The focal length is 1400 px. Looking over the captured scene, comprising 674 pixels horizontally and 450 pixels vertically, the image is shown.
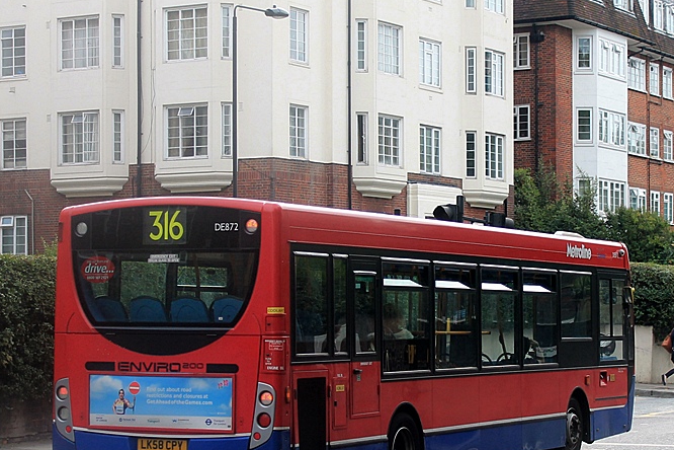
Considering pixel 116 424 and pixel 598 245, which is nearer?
pixel 116 424

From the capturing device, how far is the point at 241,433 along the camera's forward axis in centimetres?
1225

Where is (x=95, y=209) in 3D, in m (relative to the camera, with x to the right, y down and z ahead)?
(-2.30, -0.15, 13.24)

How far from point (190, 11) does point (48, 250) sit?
18325mm

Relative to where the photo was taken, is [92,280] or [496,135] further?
[496,135]

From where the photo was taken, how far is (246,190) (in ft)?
126

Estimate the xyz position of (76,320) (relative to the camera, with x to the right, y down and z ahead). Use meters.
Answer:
(-2.46, 0.90, 13.14)

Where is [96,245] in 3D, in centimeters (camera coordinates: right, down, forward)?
(-227, 20, 1315)

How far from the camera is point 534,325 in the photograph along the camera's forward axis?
17139 millimetres

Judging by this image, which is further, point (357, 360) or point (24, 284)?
point (24, 284)

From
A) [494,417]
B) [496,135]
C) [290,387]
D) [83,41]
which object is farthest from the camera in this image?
[496,135]

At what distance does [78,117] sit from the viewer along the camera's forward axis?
40.5m

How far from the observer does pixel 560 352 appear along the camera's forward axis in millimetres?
17740

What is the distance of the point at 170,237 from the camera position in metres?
12.8

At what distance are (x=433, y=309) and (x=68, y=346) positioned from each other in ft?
13.1

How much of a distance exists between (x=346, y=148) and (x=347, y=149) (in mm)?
53

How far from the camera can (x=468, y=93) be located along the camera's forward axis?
4627 cm

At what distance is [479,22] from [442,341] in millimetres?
32422

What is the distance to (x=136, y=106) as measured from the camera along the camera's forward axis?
131ft

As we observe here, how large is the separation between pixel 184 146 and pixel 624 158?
964 inches

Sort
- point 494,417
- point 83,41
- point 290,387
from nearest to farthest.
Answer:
1. point 290,387
2. point 494,417
3. point 83,41

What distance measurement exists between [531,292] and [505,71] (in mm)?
31788

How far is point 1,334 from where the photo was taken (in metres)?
18.6
